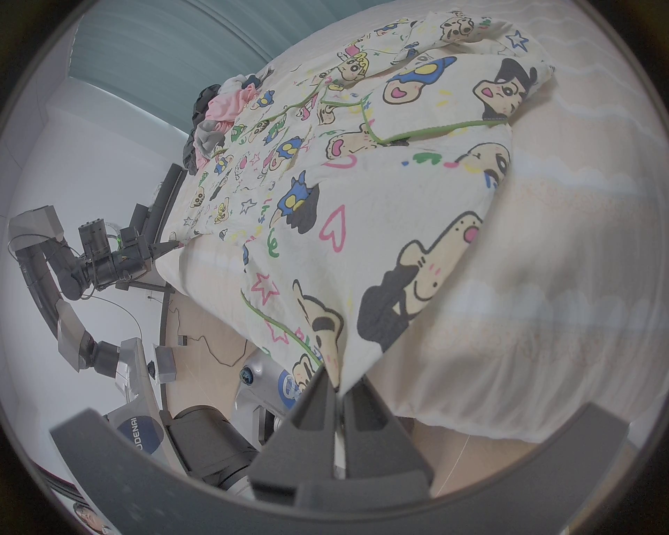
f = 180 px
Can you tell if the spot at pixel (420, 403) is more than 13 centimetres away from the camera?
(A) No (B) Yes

A

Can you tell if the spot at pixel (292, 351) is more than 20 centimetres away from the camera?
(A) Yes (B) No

B

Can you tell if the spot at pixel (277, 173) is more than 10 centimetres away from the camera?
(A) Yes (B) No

A

